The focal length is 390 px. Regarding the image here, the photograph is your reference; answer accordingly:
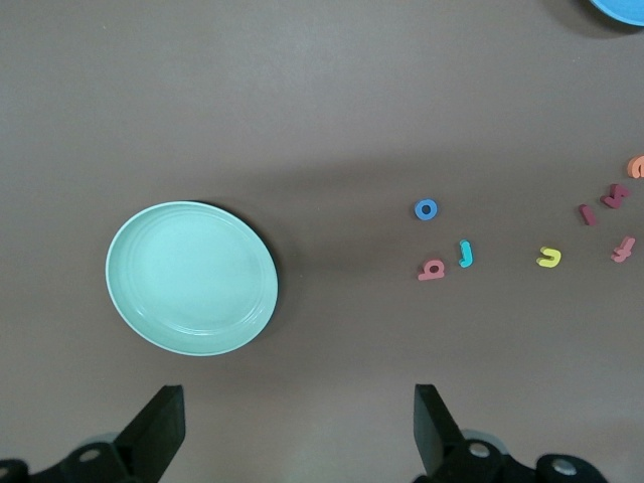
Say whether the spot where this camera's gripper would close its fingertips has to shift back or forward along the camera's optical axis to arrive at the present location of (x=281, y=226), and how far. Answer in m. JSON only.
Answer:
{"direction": "forward", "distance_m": 0.293}

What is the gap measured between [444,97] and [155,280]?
39.3 centimetres

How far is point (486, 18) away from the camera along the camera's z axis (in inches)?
15.28

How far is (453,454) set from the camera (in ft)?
0.347

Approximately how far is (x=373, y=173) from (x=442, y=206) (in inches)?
3.56

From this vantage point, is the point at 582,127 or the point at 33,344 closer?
the point at 582,127

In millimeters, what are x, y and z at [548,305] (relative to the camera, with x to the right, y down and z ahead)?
(290, 77, 502)

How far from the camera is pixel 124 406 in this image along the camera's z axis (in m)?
0.541

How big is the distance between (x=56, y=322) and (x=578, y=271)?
66.5cm

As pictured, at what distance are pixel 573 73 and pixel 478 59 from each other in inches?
4.08

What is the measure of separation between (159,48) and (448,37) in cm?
29.3

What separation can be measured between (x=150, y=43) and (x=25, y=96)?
14.5 cm

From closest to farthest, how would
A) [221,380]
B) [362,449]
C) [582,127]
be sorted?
[582,127] < [221,380] < [362,449]

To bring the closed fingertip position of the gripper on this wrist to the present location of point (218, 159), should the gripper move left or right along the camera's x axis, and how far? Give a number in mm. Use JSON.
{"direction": "left", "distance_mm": 107}

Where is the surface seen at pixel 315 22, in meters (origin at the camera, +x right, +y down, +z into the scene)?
(-0.010, -0.223, 0.386)

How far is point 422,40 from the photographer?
15.51 inches

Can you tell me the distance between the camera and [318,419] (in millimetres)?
556

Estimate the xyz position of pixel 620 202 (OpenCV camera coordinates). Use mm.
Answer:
(341, -50, 446)

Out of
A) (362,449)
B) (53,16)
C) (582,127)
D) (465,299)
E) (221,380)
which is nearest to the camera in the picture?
(53,16)

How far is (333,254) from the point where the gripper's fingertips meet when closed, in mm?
311

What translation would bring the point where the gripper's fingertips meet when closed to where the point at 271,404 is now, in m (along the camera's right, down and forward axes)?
(-0.065, 0.159, 0.381)

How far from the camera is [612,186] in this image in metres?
0.448

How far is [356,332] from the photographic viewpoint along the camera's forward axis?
0.509 metres

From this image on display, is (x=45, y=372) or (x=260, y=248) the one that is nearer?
(x=260, y=248)

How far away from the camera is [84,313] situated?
1.610ft

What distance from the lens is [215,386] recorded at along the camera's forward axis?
1.750ft

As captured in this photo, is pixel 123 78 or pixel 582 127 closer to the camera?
pixel 123 78
